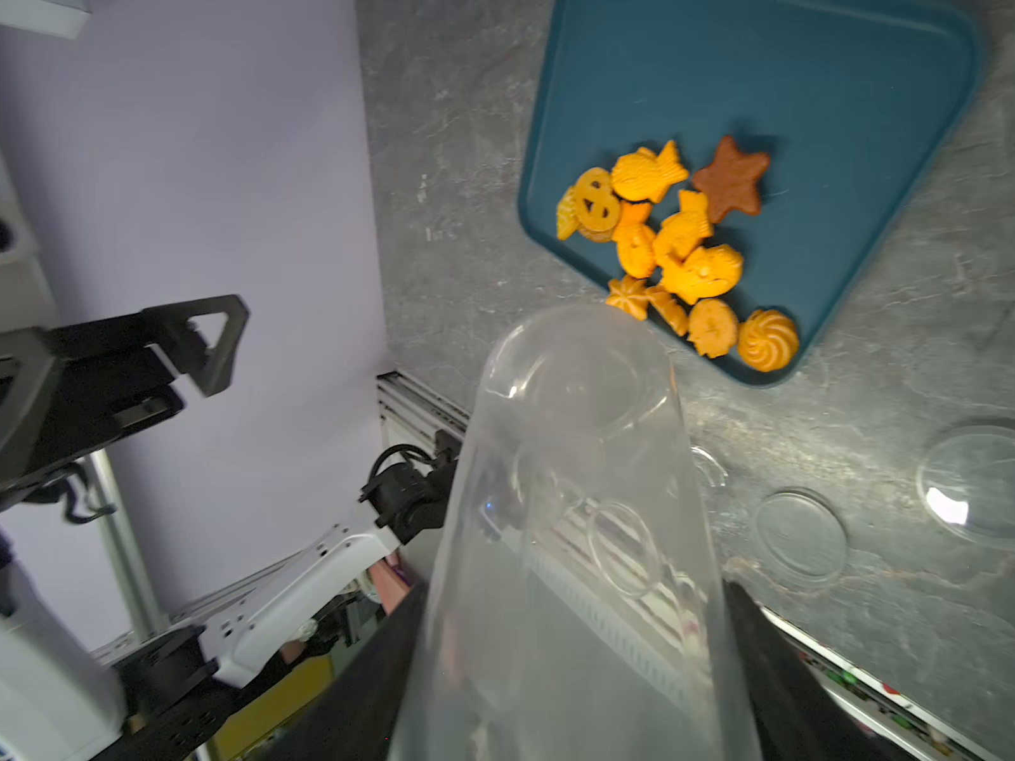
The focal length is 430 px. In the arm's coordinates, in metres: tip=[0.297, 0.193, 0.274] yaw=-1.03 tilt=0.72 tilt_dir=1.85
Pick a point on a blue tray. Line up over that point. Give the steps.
Blue tray: at (842, 85)
Where the gripper would land: (829, 359)
Offset right in the image ≈ -0.017 m (measured in the arm's xy plane; from this camera angle, the point appears right of the landing spot)
Offset up in the image ≈ 0.155 m
Image right, in the arm's axes = (cos(yaw), sin(yaw)) = (cos(-1.03), sin(-1.03)) = (0.515, -0.857)
Image up, in the arm's axes = (-sin(yaw), cos(yaw)) = (0.857, 0.515)
Move = offset right · image right + offset up · image up = -0.017 · (0.515, -0.857) + 0.155 · (0.857, 0.515) = (0.124, 0.094) m
Goal = tip + move = (0.297, 0.193) + (0.124, 0.094) = (0.421, 0.287) m
Length of the move = √(0.124² + 0.094²) = 0.156 m
Already lined up (within 0.02 m)? 0.156 ≥ 0.02, so no
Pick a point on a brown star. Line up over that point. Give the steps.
Brown star: at (728, 181)
Where the gripper would land: (829, 359)
Offset right in the image ≈ -0.074 m
Offset up in the image ≈ 0.108 m
Image right, in the arm's axes = (cos(yaw), sin(yaw)) = (cos(-1.03), sin(-1.03)) = (0.515, -0.857)
Image up, in the arm's axes = (-sin(yaw), cos(yaw)) = (0.857, 0.515)
Move = offset right · image right + offset up · image up = -0.074 · (0.515, -0.857) + 0.108 · (0.857, 0.515) = (0.054, 0.119) m
Goal = tip + move = (0.297, 0.193) + (0.054, 0.119) = (0.351, 0.312) m
Length of the move = √(0.054² + 0.119²) = 0.131 m
Already lined up (within 0.02 m)? 0.131 ≥ 0.02, so no
